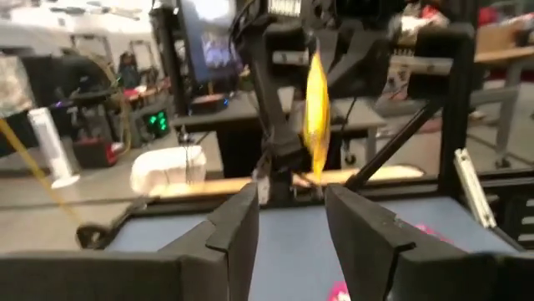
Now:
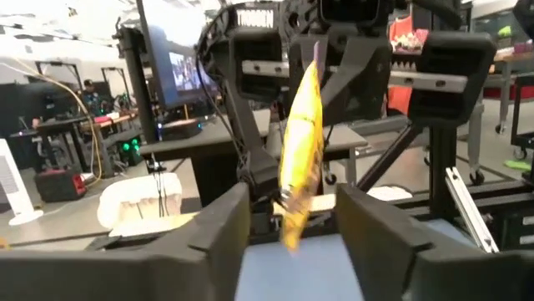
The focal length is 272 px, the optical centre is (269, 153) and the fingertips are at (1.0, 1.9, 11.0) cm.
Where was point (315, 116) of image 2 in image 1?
[323, 100]
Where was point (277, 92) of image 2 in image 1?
[300, 76]
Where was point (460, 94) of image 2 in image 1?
[448, 76]
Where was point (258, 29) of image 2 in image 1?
[286, 25]
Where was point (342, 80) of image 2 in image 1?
[346, 66]
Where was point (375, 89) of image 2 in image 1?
[377, 72]
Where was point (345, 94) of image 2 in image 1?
[349, 77]
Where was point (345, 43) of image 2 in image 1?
[352, 36]
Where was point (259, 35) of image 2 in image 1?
[286, 32]
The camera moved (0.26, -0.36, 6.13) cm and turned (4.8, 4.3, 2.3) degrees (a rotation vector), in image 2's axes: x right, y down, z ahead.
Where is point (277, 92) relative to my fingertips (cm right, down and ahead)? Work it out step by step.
Same point in image 1: (300, 76)
Lens distortion: small
Corrected for the turn = (300, 76) rotated by (-4.8, -4.3, -2.3) degrees = (276, 100)
Parallax in y = 100 - 92 = 8 px, too small to triangulate
Depth by eye ≈ 24.7 cm
Right of the camera = (x - centre x) × depth / focal length = (277 - 269) × 24.7 / 272 = 0.7 cm
Down from the camera = (y - centre y) × depth / focal length = (92 - 153) × 24.7 / 272 = -5.5 cm
From the fingertips = (right, down, depth) - fingertips = (0.7, -5.5, 24.7) - (1.0, 1.9, 11.0) = (-0.3, -7.4, 13.7) cm
If I closed now, would that point be between the fingertips? no
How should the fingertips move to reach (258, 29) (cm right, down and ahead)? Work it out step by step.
Same point in image 1: (286, 25)
Lens distortion: small
Corrected for the turn = (286, 25) rotated by (-4.8, -4.3, -2.3) degrees = (261, 52)
Parallax in y = 52 - 29 = 23 px
Pixels from centre = 52 - 153 = -101 px
Depth = (focal length × move down - pixels from centre × move ahead) / parallax = (272 × (-0.36) - (-101) × 6.13) / 23 = (-97.92 - (-619.13)) / 23 = 521.21 / 23 = 22.7 cm
Right of the camera = (x - centre x) × depth / focal length = (258 - 269) × 22.7 / 272 = -0.9 cm
Down from the camera = (y - centre y) × depth / focal length = (29 - 153) × 22.7 / 272 = -10.3 cm
From the fingertips = (right, down, depth) - fingertips = (-0.9, -10.3, 22.7) - (1.0, 1.9, 11.0) = (-1.9, -12.2, 11.7) cm
If I closed now, would that point be between the fingertips? no
